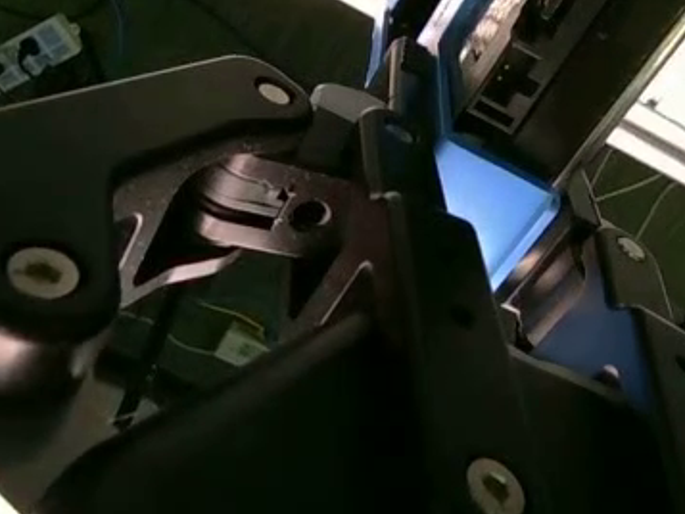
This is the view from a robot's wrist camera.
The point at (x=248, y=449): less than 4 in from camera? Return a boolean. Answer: true
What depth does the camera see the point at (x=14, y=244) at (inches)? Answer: approx. 2.9 in
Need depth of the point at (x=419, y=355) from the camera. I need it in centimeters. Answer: approx. 7.8 cm
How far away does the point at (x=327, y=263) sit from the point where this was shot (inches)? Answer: approx. 4.5 in
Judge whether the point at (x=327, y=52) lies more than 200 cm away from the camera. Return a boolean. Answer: false
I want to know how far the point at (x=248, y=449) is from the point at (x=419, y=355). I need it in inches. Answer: approx. 0.8 in
